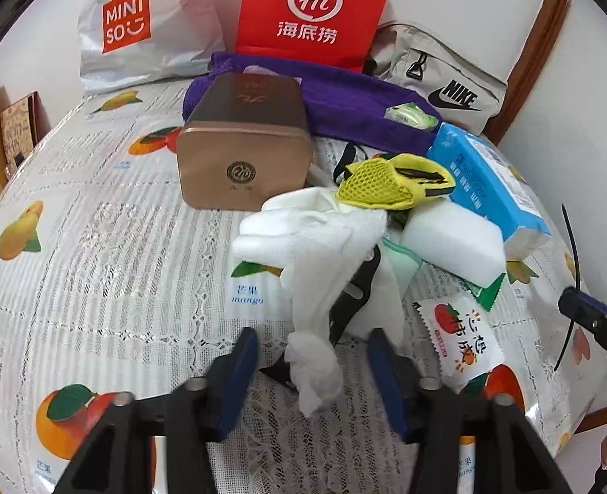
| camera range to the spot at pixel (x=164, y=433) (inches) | 2.3 |
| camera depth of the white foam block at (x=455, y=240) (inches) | 6.1 |
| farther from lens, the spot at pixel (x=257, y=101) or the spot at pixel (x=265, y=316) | spot at pixel (x=257, y=101) |
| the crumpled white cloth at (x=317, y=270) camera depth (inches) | 4.8 |
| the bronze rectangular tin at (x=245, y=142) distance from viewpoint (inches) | 5.4 |
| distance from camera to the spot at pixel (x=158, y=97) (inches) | 10.7 |
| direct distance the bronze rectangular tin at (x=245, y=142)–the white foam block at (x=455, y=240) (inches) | 5.7 |
